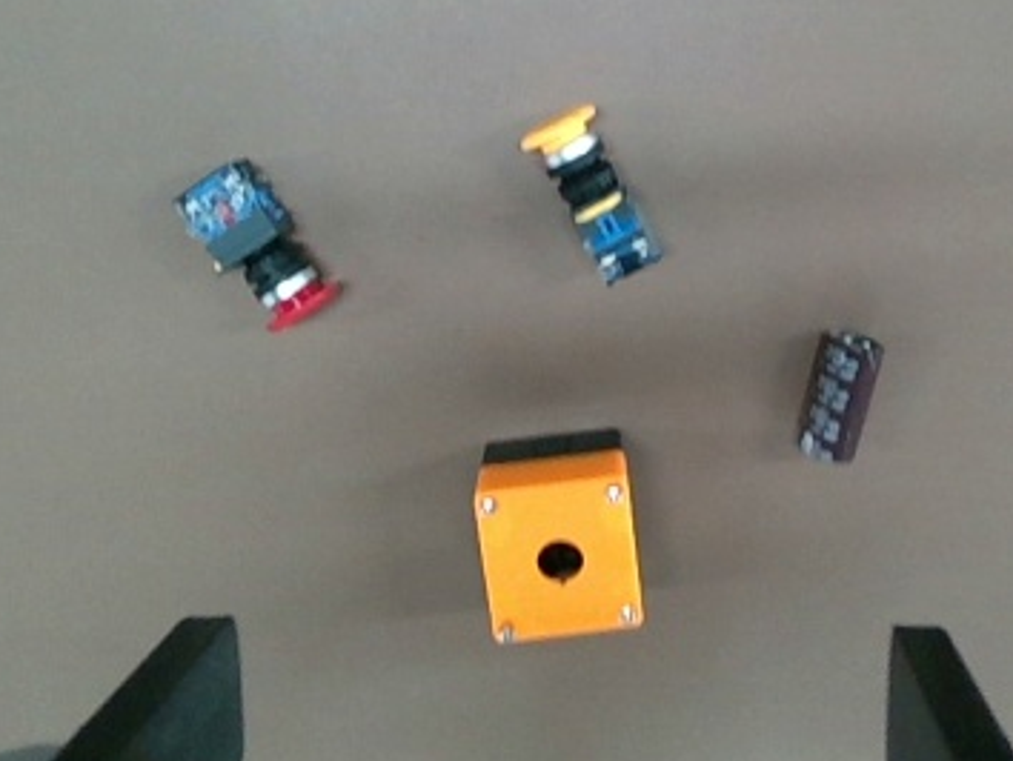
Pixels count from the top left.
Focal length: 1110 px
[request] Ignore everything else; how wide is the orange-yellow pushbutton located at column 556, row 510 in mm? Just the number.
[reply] 71
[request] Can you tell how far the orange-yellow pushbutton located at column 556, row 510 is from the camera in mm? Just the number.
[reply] 515
